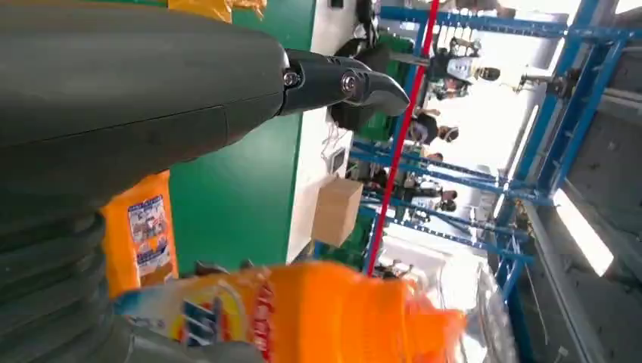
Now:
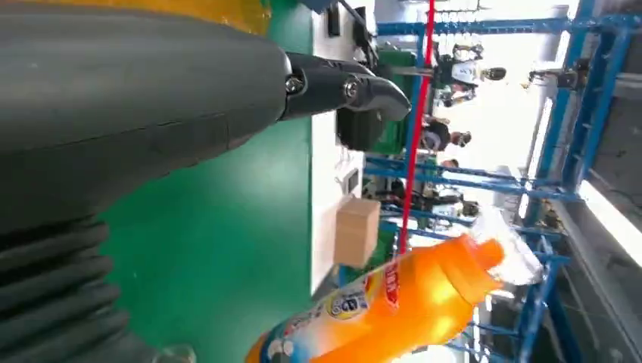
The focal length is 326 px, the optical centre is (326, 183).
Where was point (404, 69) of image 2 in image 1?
[401, 56]
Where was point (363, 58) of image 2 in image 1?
[363, 35]
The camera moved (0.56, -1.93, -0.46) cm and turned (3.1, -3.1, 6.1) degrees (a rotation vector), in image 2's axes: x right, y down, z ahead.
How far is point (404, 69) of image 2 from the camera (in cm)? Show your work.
Match in image 1: (401, 56)
Lens distortion: small
Corrected for the turn = (401, 56) rotated by (-3.1, 3.1, -6.1) degrees = (405, 66)
Disparity in y = 66 - 69 = -3 px, too small to triangulate
Depth by eye ≈ 198.2 cm
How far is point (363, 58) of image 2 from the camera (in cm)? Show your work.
Match in image 1: (363, 35)
Lens distortion: small
Corrected for the turn = (363, 35) rotated by (-3.1, 3.1, -6.1) degrees = (365, 51)
Disparity in y = 51 - 58 = -7 px, too small to triangulate
Depth by eye ≈ 107.8 cm
